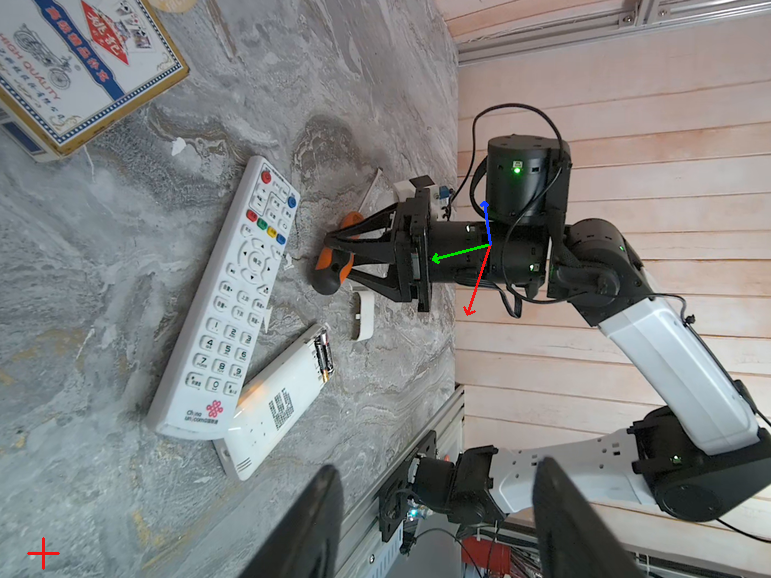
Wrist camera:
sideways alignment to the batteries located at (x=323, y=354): 4.1 inches left
